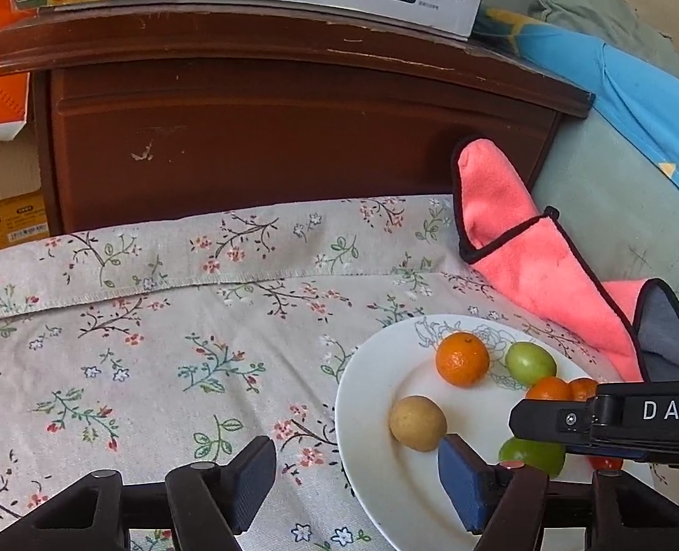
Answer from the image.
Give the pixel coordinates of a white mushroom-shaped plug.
The camera can't see the white mushroom-shaped plug from here.
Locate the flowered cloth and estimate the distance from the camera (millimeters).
(116, 341), 243 millimeters
